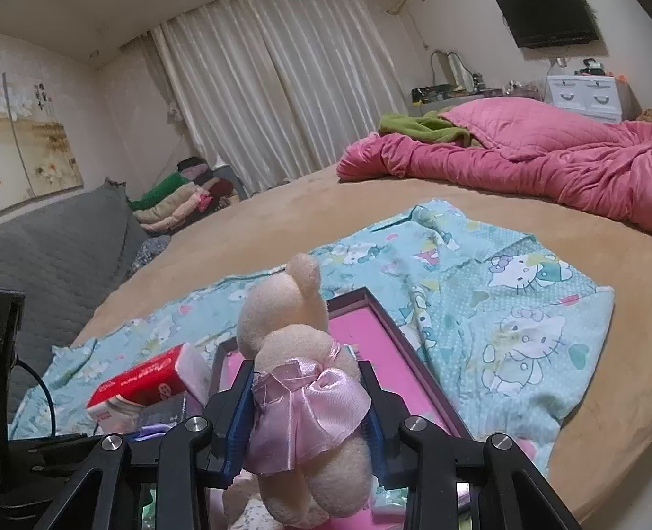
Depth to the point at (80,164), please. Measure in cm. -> Its depth is about 147.1 centimetres.
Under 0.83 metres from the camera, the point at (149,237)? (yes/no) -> No.
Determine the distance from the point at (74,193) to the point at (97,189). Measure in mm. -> My estimate is 169 millimetres.
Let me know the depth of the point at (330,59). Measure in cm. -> Roughly 249.9 centimetres from the viewpoint.
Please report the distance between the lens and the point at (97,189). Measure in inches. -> Maybe 57.9 inches.
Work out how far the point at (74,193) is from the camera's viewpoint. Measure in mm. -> That's 1357 millimetres.
